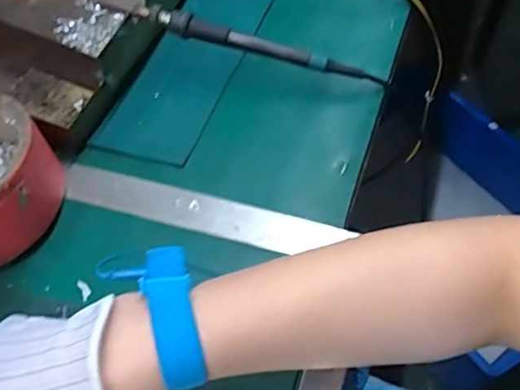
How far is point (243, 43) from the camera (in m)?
0.464
